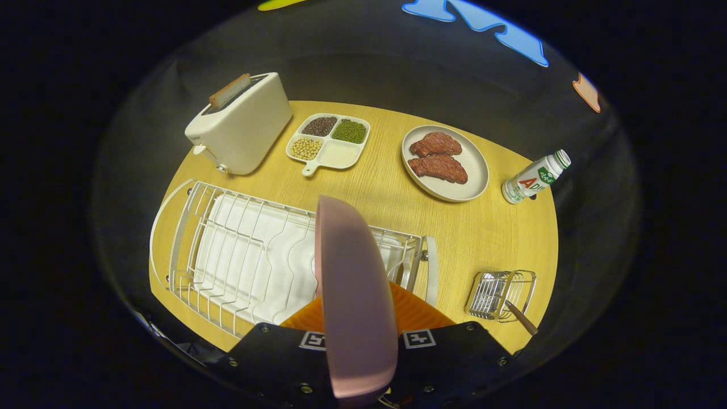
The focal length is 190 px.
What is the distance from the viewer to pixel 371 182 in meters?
0.332

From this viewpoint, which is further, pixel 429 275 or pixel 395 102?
pixel 395 102

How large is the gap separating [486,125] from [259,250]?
2.063 feet

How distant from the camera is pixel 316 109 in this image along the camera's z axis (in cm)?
41.3

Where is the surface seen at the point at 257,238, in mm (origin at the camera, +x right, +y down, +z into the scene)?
(-188, 51, 269)

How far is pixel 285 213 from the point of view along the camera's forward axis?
28.2 cm

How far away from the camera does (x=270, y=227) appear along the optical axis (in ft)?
0.909

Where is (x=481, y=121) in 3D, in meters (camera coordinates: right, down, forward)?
(0.309, -0.283, 0.384)

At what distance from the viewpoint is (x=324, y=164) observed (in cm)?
32.6

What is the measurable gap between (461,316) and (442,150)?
1.230ft

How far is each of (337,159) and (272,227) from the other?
183mm

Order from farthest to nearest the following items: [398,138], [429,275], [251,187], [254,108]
[398,138] → [251,187] → [254,108] → [429,275]

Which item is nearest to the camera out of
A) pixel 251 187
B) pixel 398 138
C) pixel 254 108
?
pixel 254 108

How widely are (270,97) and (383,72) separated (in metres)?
0.263

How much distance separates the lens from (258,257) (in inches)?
10.09

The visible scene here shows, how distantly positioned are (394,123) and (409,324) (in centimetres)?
45.5

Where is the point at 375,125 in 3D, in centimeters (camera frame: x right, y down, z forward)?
(1.5, -23.3, 39.6)

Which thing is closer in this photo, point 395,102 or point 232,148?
point 232,148

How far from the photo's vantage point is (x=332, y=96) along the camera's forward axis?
41.3 cm

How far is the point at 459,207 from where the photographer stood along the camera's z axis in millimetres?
327

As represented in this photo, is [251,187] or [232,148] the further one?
[251,187]

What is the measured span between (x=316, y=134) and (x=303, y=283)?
0.331 m

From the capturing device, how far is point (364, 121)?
0.375 metres
